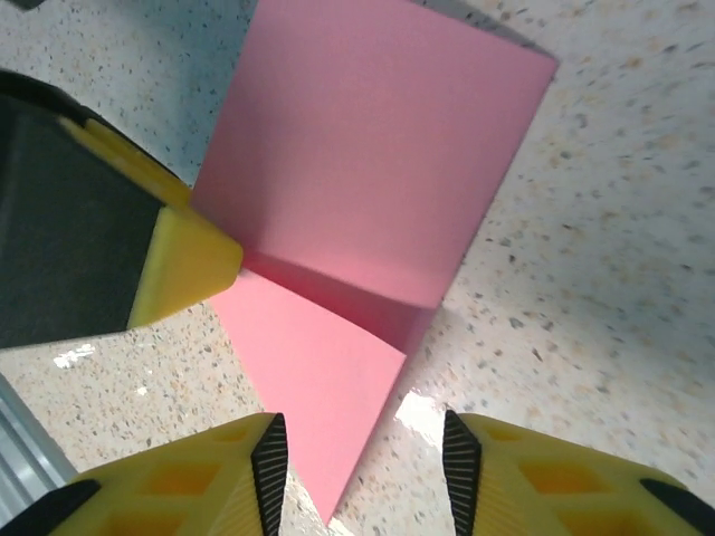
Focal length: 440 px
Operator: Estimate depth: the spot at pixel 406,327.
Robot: 6.2 inches
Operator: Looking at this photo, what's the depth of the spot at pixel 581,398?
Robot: 5.4 inches
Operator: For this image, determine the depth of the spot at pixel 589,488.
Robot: 2.5 inches
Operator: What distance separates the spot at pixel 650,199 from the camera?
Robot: 4.9 inches
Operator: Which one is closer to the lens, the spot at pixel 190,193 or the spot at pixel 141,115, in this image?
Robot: the spot at pixel 190,193
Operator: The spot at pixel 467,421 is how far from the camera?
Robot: 3.3 inches
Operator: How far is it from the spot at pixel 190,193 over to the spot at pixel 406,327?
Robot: 3.7 inches
